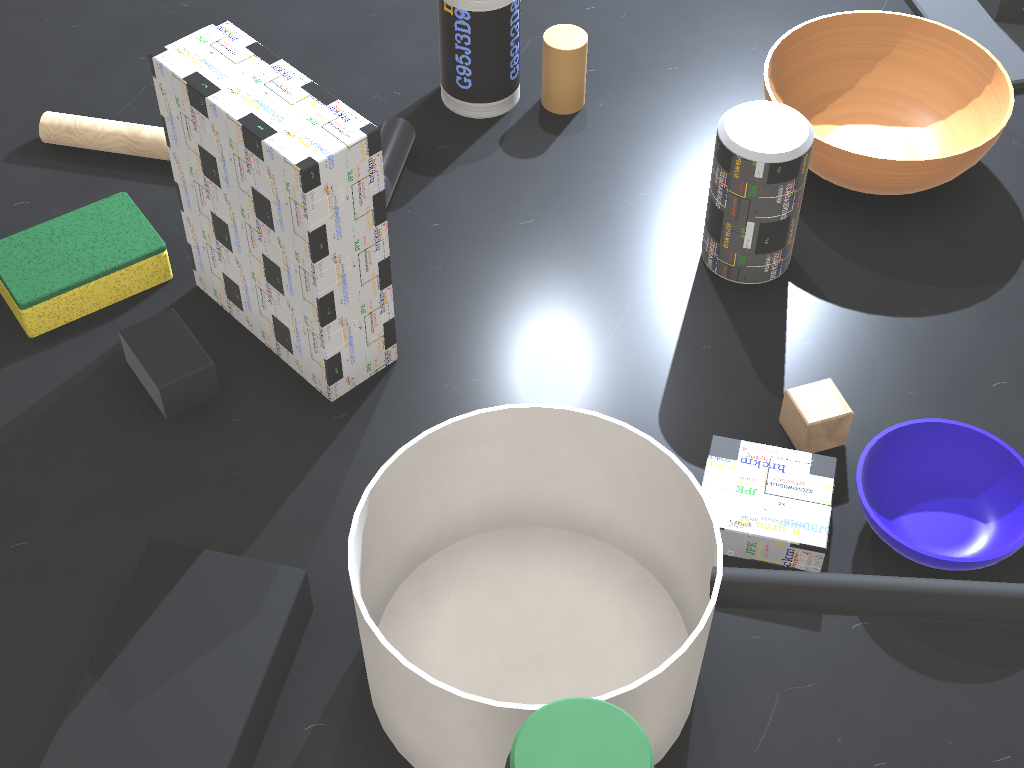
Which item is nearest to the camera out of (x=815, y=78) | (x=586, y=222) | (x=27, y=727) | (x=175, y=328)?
(x=27, y=727)

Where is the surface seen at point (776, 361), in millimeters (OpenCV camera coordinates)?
(184, -16, 1049)

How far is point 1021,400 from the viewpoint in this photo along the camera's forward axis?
1.026m

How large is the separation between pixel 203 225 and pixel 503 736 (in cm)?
44.3

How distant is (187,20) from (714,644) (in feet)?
2.474

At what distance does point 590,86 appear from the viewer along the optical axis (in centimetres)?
125.9

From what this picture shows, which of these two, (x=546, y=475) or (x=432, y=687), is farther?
(x=546, y=475)

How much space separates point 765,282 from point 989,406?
18.3 centimetres

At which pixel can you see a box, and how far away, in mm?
(770, 501), 934 mm

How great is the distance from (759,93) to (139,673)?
0.714 meters

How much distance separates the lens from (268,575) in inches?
34.43

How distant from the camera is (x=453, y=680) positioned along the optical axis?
2.864 ft

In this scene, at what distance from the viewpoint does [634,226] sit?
3.747ft

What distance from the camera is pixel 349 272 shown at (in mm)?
955

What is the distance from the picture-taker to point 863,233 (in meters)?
1.138

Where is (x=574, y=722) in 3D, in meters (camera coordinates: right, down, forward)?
(0.029, 0.158, 0.700)

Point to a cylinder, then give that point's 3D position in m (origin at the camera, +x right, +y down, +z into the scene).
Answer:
(564,68), at (0.042, -0.251, 1.198)

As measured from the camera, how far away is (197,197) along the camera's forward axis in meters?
1.009

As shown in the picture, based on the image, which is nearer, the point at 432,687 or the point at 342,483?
the point at 432,687
